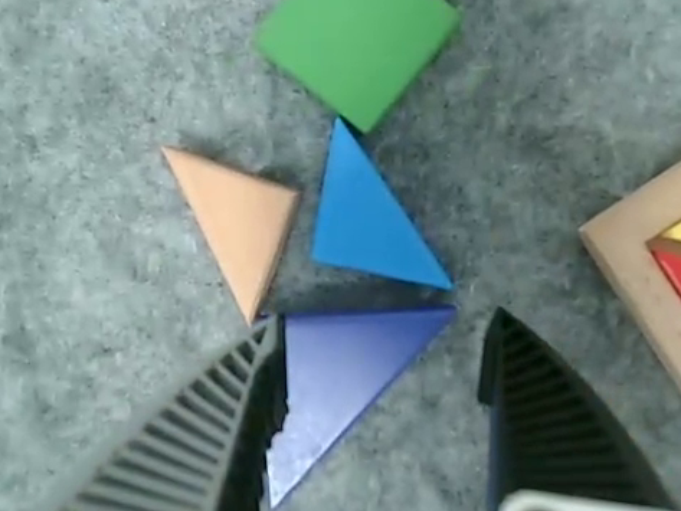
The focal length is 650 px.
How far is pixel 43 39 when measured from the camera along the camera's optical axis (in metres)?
0.151

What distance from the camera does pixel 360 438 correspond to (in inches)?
5.89

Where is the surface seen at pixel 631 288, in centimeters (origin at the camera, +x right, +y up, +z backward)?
(6.0, -0.7, -13.6)

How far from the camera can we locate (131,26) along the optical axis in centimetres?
14.8

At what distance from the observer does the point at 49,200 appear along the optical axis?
153mm

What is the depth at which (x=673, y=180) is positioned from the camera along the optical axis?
0.438 feet

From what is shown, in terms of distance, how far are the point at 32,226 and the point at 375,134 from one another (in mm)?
83

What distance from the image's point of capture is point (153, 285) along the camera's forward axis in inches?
5.99

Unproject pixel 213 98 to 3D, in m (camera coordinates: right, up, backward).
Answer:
(-0.029, 0.036, -0.147)

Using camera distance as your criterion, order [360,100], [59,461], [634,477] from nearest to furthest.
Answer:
[634,477], [360,100], [59,461]

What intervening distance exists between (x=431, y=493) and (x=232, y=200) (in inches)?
3.08

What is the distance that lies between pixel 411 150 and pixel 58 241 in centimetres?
8.4

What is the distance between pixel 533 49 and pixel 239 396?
0.095 m

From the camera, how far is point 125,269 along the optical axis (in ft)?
0.501

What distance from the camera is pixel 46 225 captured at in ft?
0.505

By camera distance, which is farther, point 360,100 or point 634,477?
point 360,100

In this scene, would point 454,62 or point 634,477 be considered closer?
point 634,477

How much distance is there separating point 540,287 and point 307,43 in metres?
0.072

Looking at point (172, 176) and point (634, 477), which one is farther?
point (172, 176)

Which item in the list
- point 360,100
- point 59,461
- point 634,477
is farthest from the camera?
point 59,461

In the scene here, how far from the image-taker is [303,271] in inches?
5.82

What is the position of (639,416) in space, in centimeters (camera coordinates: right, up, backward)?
(6.4, -3.4, -14.2)

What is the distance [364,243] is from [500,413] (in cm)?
5.0
